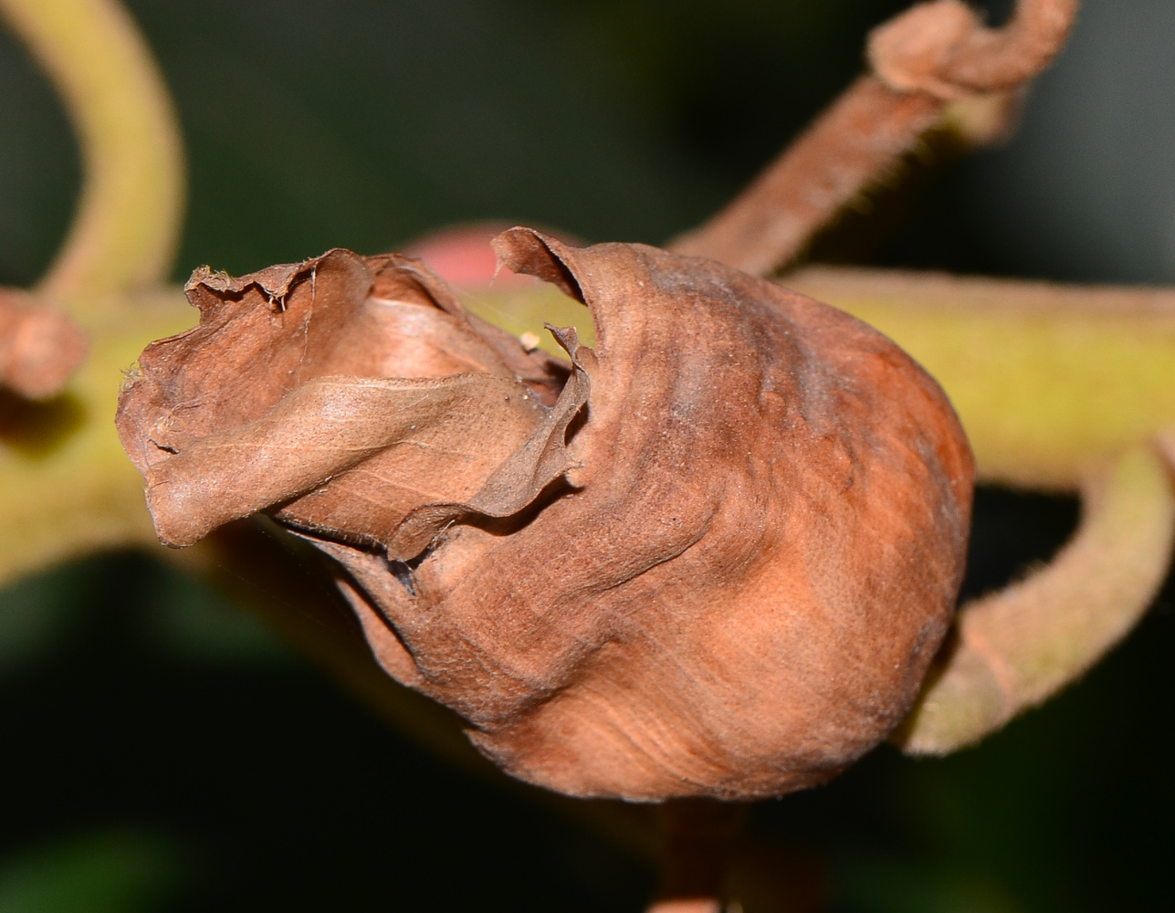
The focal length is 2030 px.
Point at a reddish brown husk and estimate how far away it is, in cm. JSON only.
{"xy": [589, 504], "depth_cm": 7.2}
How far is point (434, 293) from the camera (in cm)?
7.5
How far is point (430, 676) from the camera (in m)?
0.076
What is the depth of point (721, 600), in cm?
7.5
